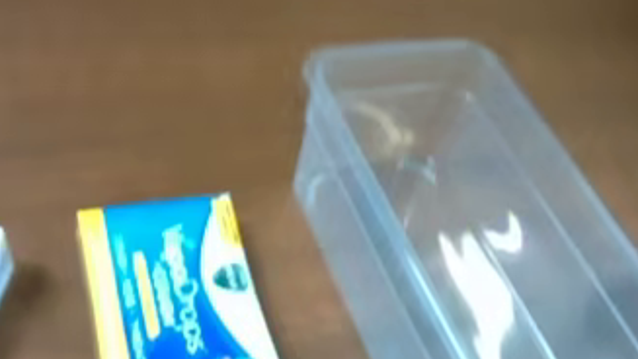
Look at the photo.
measured distance pixel <475, 131> to pixel <164, 229> (cm): 21
pixel <127, 198> range from camera (cm): 39
pixel <475, 131> depth from viewpoint (cm): 42
distance from pixel <246, 43> to pixel <430, 342> (cm): 31
camera range to pixel <430, 342> (cm): 28
distant one of pixel <607, 149>, pixel <164, 229>: pixel <607, 149>
depth of pixel <317, 317> (cm): 37
